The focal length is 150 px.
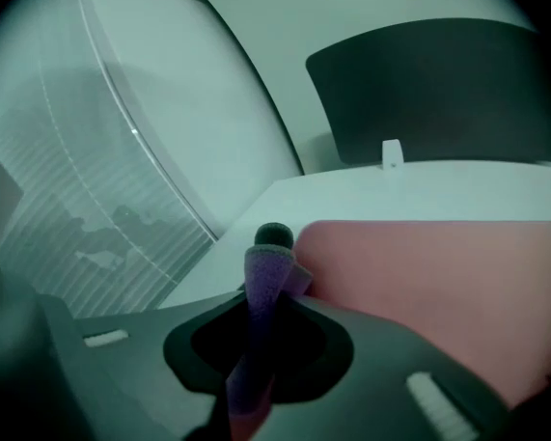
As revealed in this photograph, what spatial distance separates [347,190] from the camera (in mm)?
271

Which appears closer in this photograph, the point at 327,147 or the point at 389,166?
the point at 389,166

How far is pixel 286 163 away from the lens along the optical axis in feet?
1.88

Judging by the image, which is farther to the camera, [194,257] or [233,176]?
[233,176]

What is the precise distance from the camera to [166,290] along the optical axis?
284 mm

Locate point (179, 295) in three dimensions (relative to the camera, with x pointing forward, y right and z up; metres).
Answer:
(0.246, -0.195, -0.157)

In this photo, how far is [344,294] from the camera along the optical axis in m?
0.14

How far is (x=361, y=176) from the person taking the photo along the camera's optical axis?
28.6 cm

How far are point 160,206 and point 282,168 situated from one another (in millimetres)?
434

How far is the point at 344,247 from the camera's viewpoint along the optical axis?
181 millimetres

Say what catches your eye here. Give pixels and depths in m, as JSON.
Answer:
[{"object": "cloth", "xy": [264, 277], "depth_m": 0.085}]

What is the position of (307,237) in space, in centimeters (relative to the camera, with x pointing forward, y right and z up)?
(22.4, 4.9, -2.7)

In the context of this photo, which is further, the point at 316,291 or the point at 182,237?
the point at 182,237

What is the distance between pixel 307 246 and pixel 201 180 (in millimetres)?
278

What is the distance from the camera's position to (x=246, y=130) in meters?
0.41

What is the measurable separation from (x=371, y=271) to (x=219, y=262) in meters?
0.26

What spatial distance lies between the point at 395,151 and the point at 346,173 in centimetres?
11.6

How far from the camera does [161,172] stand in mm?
265
